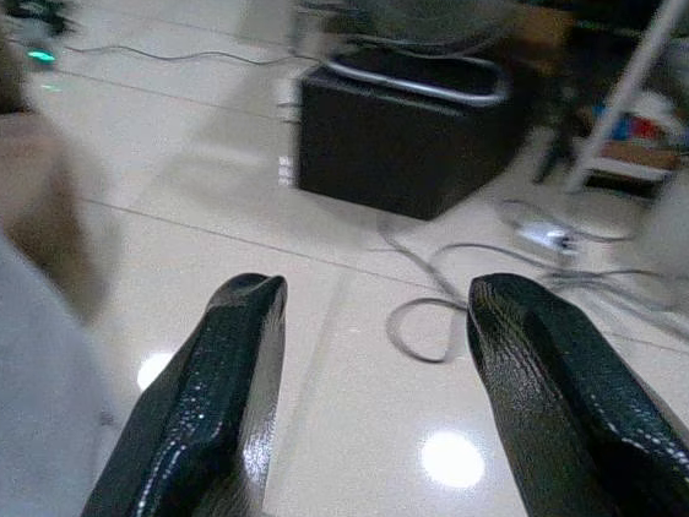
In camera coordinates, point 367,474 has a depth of 32.2 inches.
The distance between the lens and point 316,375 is 36.3 inches.
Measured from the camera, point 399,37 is 40.3 inches away.
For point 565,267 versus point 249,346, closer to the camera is point 249,346.
